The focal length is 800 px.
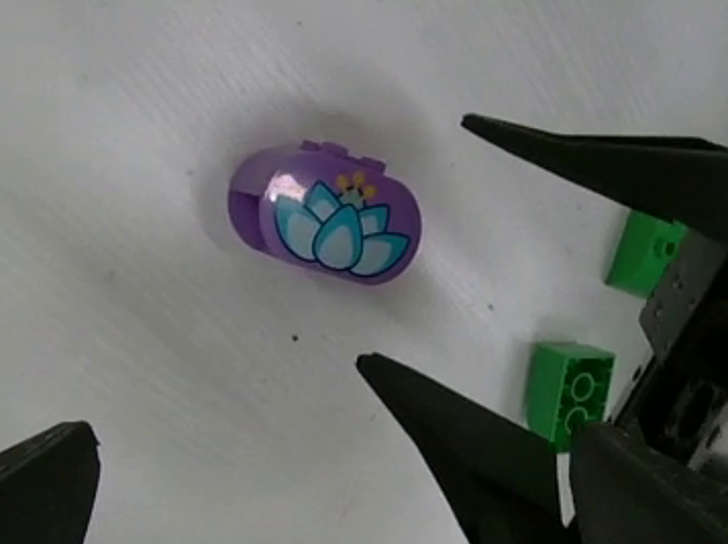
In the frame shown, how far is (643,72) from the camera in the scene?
1.213 feet

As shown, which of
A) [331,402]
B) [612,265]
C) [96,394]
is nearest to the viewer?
[96,394]

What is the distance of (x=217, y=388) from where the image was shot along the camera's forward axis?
0.965ft

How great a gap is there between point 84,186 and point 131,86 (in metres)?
0.036

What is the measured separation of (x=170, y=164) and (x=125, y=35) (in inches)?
1.65

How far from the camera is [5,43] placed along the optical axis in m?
0.243

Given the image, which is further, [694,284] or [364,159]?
[364,159]

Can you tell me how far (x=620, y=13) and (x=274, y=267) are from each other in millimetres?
192

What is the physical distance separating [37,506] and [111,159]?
161 millimetres

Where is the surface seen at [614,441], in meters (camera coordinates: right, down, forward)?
(0.040, 0.027, 0.127)

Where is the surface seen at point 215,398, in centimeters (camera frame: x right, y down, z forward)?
(-5.6, 4.7, 29.4)

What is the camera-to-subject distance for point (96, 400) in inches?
10.74

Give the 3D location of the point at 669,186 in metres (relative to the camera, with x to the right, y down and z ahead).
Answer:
(0.074, -0.020, 0.196)

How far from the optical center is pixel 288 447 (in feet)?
1.027

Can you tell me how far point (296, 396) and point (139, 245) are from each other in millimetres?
86

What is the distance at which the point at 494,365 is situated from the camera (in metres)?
0.358

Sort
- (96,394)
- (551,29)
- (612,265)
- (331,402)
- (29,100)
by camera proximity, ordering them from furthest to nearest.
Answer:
(612,265), (551,29), (331,402), (96,394), (29,100)

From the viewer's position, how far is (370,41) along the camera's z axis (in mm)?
301

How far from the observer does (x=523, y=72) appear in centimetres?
33.7

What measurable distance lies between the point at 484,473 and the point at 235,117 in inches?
5.78

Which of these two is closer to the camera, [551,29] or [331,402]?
[331,402]

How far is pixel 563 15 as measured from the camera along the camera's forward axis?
1.123ft

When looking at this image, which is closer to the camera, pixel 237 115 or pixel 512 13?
pixel 237 115
